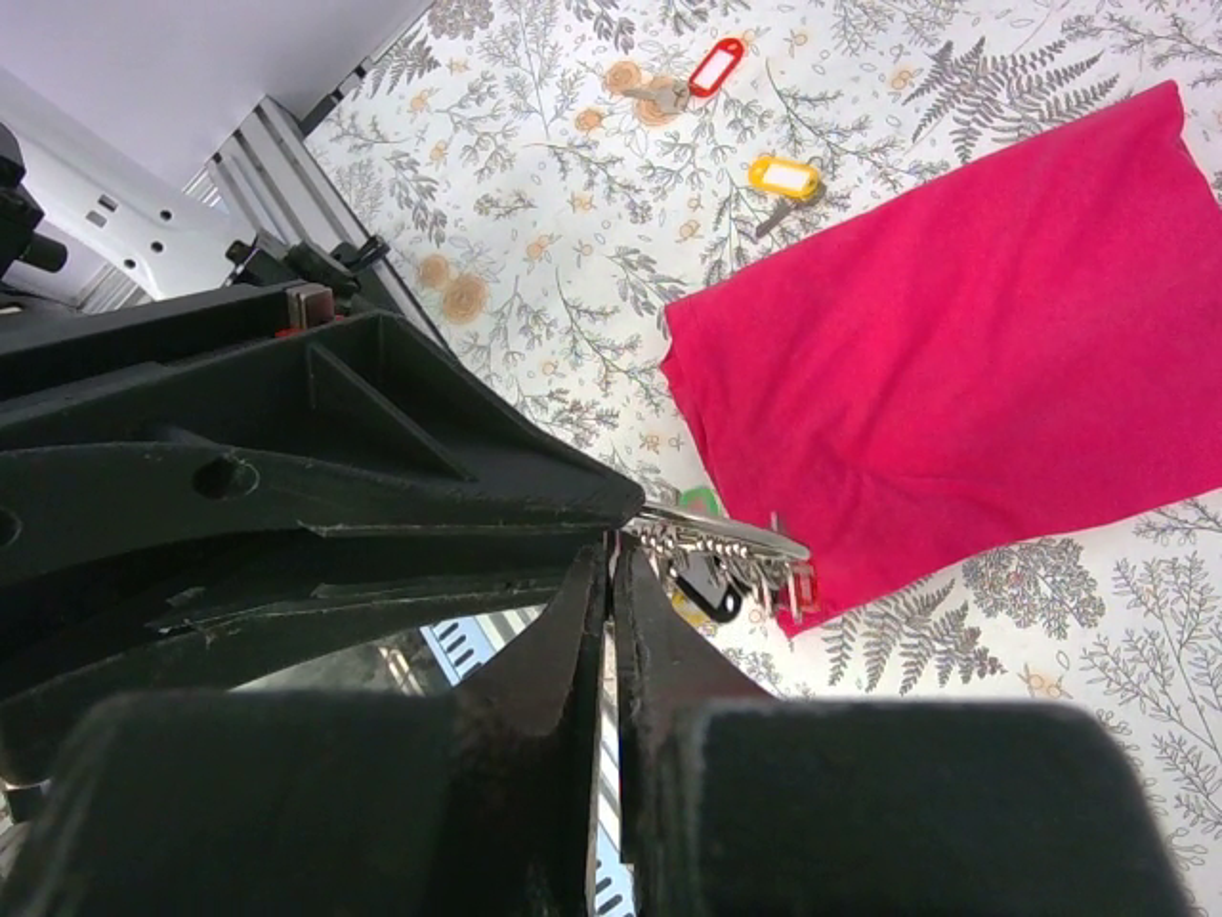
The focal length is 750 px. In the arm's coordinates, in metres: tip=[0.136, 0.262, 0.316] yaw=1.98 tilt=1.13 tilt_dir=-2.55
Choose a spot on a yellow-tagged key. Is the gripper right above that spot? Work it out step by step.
Yellow-tagged key: at (785, 176)
Going straight down, the gripper lands at: (813, 611)
Error right in the image ≈ -0.002 m
Error up in the image ≈ 0.277 m
Image right, in the arm's axes = (cos(yaw), sin(yaw)) = (cos(1.98), sin(1.98)) = (-0.398, 0.917)
Image up, in the arm's axes = (-sin(yaw), cos(yaw)) = (-0.917, -0.398)
Move = error right × image right + error up × image up = -0.002 × (-0.398, 0.917) + 0.277 × (-0.917, -0.398) = (-0.253, -0.112) m
New position = tip + move = (0.136, 0.262) + (-0.253, -0.112) = (-0.117, 0.150) m
Distance to move = √((-0.253)² + (-0.112)²) = 0.277 m
Lined up (within 0.02 m)? 0.277 ≥ 0.02, so no
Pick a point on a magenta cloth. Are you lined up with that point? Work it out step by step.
Magenta cloth: at (955, 344)
Going straight down, the gripper lands at: (813, 611)
Error right in the image ≈ 0.086 m
Error up in the image ≈ 0.144 m
Image right, in the arm's axes = (cos(yaw), sin(yaw)) = (cos(1.98), sin(1.98)) = (-0.398, 0.917)
Image up, in the arm's axes = (-sin(yaw), cos(yaw)) = (-0.917, -0.398)
Move = error right × image right + error up × image up = 0.086 × (-0.398, 0.917) + 0.144 × (-0.917, -0.398) = (-0.166, 0.022) m
New position = tip + move = (0.136, 0.262) + (-0.166, 0.022) = (-0.030, 0.284) m
Distance to move = √((-0.166)² + 0.022²) = 0.167 m
Lined up (within 0.02 m)? 0.167 ≥ 0.02, so no
